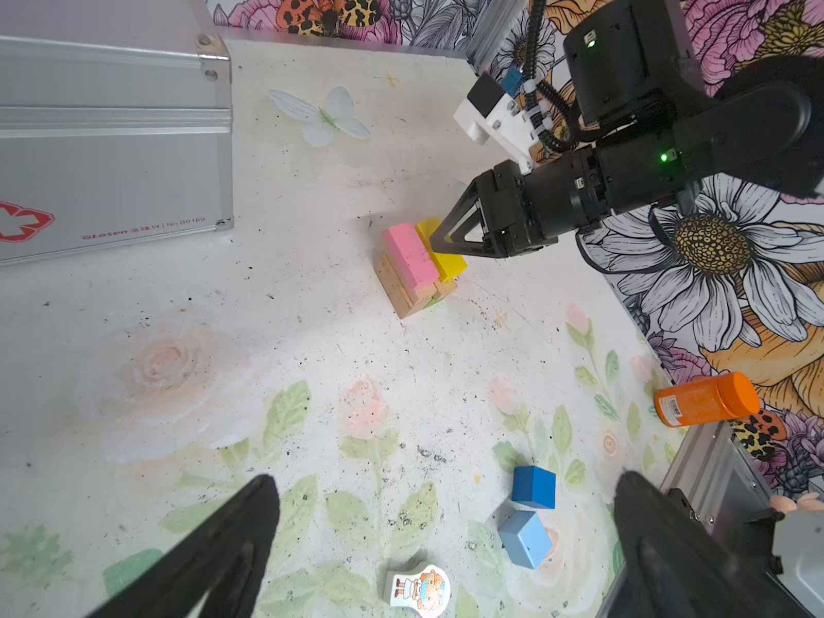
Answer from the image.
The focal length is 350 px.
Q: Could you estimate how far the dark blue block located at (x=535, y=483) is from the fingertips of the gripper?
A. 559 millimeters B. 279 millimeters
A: B
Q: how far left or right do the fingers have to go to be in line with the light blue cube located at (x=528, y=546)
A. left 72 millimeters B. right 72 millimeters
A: B
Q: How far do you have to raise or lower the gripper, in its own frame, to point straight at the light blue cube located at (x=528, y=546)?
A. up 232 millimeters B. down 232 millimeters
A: B
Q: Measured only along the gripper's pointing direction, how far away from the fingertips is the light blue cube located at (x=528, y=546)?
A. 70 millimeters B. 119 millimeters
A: B
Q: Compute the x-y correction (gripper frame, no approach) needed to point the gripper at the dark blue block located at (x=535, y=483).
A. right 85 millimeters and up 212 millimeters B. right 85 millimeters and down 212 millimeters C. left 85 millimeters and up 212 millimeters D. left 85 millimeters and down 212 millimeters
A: B
